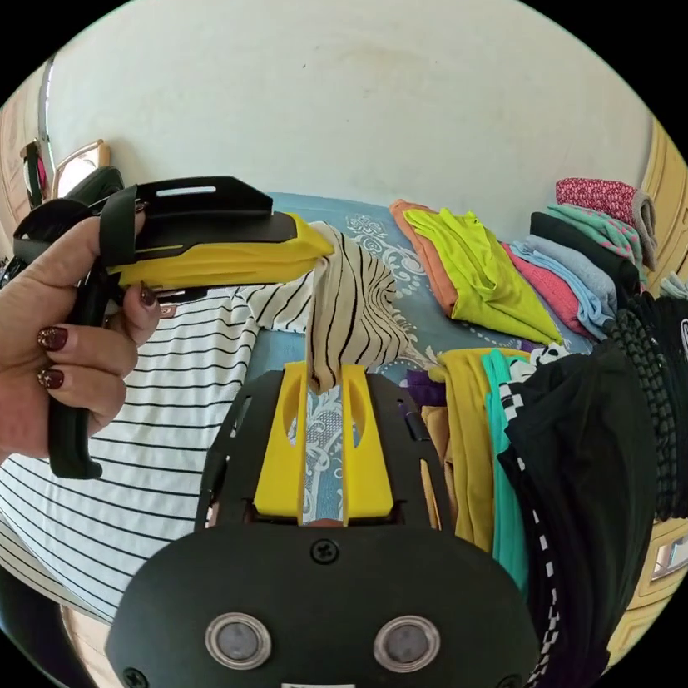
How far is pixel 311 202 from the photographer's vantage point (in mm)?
643

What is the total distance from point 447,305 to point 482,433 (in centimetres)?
25.8

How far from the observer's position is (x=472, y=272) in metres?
0.392

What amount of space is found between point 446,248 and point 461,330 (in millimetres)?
168

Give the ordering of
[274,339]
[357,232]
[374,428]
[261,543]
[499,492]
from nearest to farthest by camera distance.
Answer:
[261,543]
[374,428]
[499,492]
[274,339]
[357,232]

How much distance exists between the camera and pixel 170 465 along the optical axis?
0.624ft

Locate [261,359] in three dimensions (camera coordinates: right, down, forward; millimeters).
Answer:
(-110, 20, 300)

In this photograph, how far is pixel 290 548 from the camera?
1.52 inches

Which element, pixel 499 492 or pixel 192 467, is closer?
pixel 499 492

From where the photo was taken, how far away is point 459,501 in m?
0.169

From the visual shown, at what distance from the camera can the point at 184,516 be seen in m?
0.160

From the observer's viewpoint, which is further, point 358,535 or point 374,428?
point 374,428

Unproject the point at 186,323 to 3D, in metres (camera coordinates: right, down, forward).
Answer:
(-0.240, -0.038, 0.310)

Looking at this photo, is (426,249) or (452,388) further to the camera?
(426,249)

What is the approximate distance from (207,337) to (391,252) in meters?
0.434

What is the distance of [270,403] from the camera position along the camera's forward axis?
86mm

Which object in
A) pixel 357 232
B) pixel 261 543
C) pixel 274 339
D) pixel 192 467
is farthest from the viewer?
pixel 357 232

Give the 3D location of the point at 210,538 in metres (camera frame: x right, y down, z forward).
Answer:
(-0.031, 0.045, 0.037)

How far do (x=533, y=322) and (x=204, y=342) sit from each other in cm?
61.4

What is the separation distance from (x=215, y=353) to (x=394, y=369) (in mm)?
248

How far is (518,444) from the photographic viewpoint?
0.408 feet

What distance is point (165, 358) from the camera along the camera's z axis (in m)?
0.269

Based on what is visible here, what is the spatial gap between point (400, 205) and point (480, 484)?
2.209 ft
